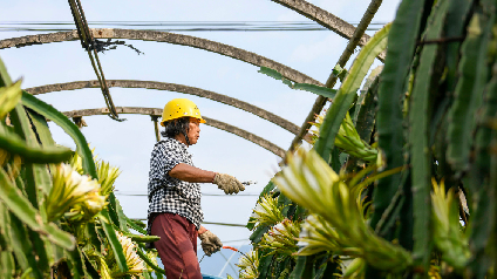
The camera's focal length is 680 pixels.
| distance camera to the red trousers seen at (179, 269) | 422 centimeters |
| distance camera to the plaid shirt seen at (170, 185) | 438 centimeters |
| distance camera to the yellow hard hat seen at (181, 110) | 470 centimeters |
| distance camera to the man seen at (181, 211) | 437 centimeters |
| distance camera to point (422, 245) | 210 centimeters |
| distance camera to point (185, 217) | 439 centimeters |
